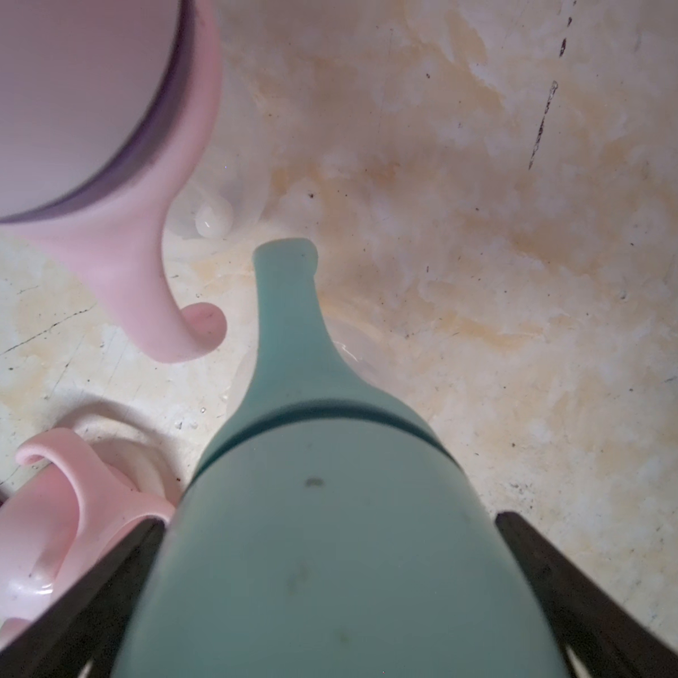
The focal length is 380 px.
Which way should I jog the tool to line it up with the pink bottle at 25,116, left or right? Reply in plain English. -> Left, judging by the image.
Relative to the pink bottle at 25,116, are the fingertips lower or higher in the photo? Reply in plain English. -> The fingertips are lower in the photo.
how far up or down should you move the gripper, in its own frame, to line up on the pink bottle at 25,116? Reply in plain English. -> Moving 89 mm up aligns it.
